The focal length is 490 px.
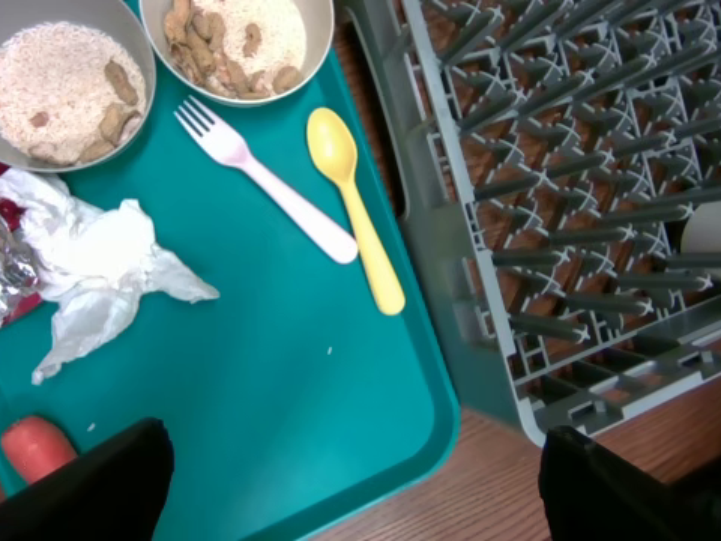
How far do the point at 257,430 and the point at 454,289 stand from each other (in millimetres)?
174

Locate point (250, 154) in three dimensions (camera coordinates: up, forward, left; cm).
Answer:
(8.2, 34.2, 7.8)

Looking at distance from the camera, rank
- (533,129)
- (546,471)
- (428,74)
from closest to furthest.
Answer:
(546,471)
(428,74)
(533,129)

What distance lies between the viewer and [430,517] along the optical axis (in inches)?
15.36

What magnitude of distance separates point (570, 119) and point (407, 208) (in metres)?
0.155

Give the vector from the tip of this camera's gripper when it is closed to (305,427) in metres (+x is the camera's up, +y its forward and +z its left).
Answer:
(-0.082, 0.266, 0.039)

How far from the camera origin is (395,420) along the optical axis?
37.8 cm

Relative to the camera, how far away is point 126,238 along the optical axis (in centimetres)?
30.4

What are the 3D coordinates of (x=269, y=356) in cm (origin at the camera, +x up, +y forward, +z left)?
(-6.3, 35.4, 6.6)

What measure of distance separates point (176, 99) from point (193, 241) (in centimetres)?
9.9

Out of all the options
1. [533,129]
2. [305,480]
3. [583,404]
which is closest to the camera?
[583,404]

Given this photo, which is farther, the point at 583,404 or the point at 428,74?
the point at 583,404

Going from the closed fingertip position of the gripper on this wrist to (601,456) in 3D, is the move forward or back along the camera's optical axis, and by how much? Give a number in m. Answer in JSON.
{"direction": "back", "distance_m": 0.017}

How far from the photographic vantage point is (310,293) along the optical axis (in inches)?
14.20

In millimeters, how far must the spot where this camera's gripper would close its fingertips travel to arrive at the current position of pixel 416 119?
252

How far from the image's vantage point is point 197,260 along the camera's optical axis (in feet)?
1.121

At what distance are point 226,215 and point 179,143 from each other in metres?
0.059

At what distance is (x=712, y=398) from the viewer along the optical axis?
452 millimetres

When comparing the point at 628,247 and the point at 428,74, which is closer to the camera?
the point at 428,74

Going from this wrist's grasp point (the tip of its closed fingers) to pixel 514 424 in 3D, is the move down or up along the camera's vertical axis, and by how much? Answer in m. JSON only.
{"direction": "down", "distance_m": 0.063}

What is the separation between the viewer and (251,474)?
13.88 inches

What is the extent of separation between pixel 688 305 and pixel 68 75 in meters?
0.516

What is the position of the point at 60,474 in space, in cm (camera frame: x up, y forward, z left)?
(-2.9, 6.9, 4.3)

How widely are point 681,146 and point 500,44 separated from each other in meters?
0.187

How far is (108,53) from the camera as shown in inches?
12.58

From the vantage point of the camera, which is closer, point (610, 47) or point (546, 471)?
point (546, 471)

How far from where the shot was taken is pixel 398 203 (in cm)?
37.7
